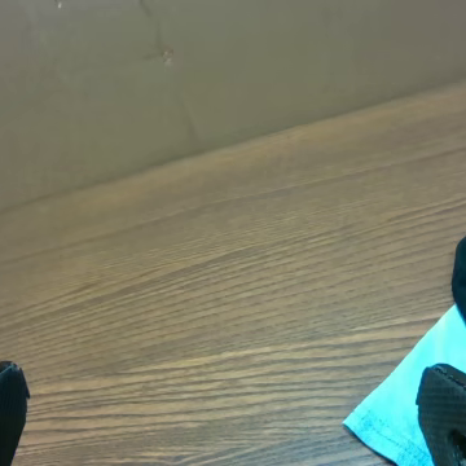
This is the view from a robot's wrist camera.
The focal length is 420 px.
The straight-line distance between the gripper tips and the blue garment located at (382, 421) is 0.18 meters.
